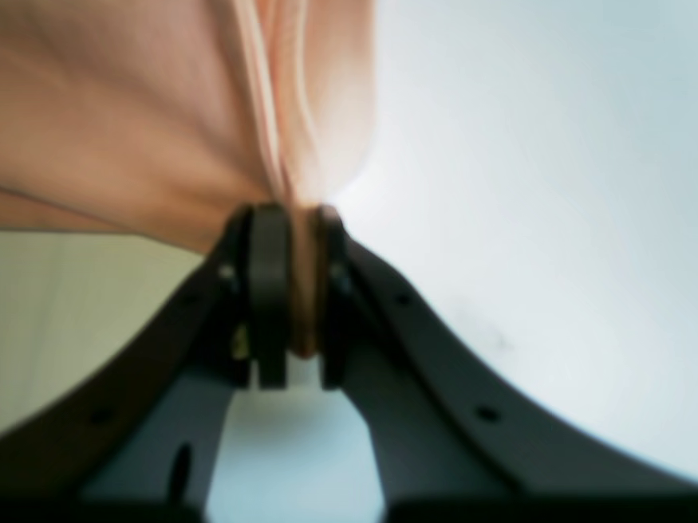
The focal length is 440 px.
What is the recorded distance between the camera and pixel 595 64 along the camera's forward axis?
0.411 ft

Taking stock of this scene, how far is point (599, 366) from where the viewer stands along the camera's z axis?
0.440 ft

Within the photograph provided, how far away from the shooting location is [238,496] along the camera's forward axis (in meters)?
0.14

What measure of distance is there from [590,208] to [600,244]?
10 mm

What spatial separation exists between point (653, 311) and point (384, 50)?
0.10 metres

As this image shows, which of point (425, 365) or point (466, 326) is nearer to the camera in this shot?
point (425, 365)

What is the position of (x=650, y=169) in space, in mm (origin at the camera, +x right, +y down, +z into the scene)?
(80, -25, 126)

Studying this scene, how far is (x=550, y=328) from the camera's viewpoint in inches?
5.22

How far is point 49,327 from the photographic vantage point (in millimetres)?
128

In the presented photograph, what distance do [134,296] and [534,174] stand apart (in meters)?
0.12

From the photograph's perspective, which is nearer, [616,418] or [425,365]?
[425,365]

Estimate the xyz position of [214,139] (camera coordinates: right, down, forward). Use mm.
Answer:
(-38, -34, 119)

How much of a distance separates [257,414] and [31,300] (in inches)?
3.13

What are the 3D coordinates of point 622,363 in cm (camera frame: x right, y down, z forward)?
(7.7, 2.9, 13.4)

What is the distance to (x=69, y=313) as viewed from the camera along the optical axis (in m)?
0.13

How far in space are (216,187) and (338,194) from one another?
35mm

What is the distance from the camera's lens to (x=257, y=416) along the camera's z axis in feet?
0.43

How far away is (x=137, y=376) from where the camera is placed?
0.06 m

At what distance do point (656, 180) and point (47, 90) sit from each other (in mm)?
172

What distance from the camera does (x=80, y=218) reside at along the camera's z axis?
0.12 meters
